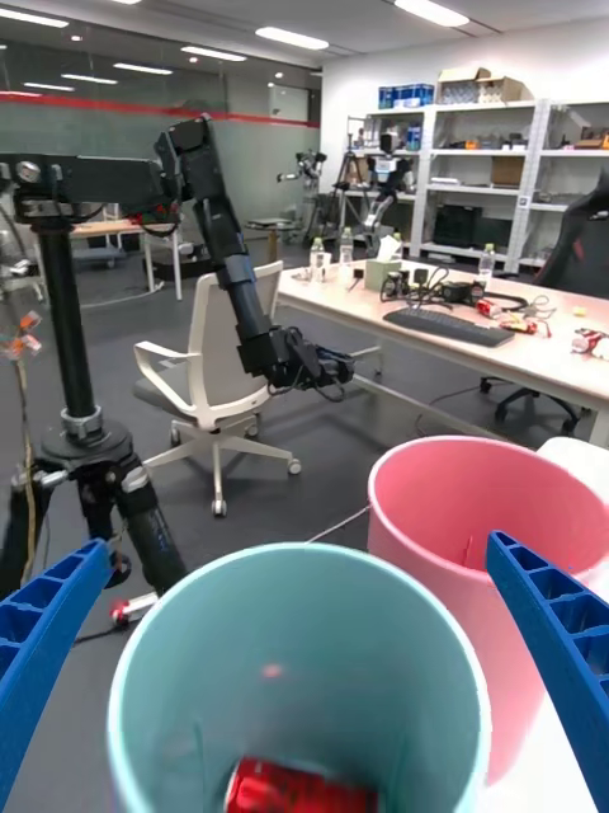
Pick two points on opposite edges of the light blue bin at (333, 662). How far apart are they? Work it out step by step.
Physical span ≈ 16.2 cm
Opposite edges: (114, 678), (482, 678)
Apparent span = 482 - 114 = 368 px
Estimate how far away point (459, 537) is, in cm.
44.5
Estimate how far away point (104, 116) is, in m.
6.053
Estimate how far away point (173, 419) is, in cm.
266.7
